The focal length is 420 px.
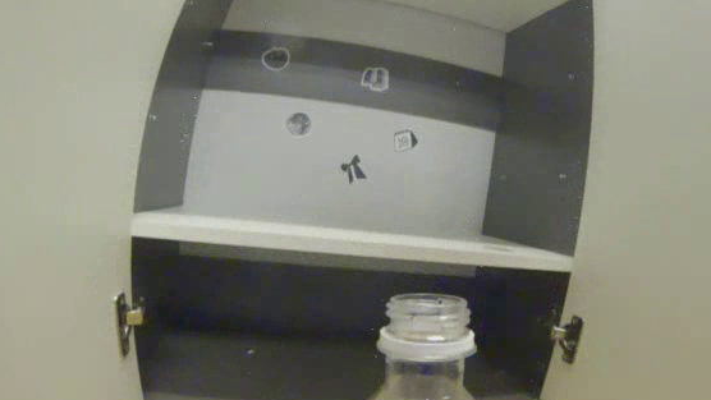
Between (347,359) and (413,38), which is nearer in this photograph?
(347,359)

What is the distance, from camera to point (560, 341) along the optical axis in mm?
389

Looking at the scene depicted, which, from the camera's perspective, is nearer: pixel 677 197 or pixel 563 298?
pixel 677 197

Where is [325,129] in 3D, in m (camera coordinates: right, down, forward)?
(-0.047, -0.123, 0.618)

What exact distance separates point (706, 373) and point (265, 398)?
429 millimetres

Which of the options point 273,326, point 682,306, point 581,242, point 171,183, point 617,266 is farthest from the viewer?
point 273,326

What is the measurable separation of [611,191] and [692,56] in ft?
0.615

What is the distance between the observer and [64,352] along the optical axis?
183 mm

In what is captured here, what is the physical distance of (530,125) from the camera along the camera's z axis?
561mm

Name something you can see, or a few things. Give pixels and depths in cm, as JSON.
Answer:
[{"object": "cabinet", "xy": [353, 169], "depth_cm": 62.9}]

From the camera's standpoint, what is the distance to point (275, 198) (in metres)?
0.607

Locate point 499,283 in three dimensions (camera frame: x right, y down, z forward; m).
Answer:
(0.209, 0.135, 0.556)

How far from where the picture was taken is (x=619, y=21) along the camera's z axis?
37.0 centimetres

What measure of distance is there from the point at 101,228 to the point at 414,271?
1.595 feet

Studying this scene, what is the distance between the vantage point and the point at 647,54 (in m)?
0.326

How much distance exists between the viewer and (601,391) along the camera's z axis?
0.309m

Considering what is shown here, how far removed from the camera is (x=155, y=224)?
32.2cm

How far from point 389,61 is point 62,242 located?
1.861 ft
